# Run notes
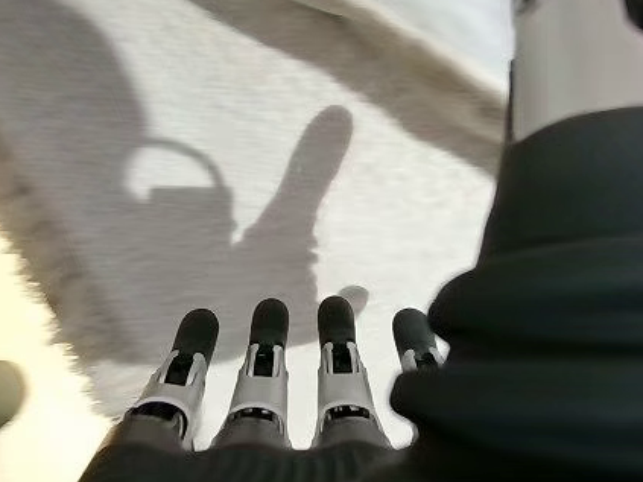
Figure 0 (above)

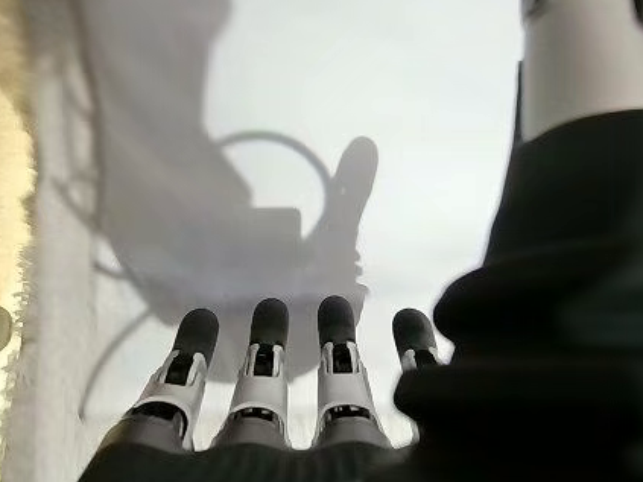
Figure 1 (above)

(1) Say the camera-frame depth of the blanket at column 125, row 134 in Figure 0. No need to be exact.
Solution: Approximately 0.20m
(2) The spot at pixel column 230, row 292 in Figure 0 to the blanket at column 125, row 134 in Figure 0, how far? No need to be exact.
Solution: Approximately 0.08m
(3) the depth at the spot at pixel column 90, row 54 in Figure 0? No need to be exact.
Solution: Approximately 0.19m
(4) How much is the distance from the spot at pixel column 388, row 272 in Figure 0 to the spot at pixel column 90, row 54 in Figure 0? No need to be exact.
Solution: Approximately 0.16m
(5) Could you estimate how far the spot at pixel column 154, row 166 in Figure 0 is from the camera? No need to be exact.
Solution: Approximately 0.20m
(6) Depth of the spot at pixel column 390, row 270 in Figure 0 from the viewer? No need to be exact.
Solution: Approximately 0.20m
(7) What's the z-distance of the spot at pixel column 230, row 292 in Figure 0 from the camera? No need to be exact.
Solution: Approximately 0.21m
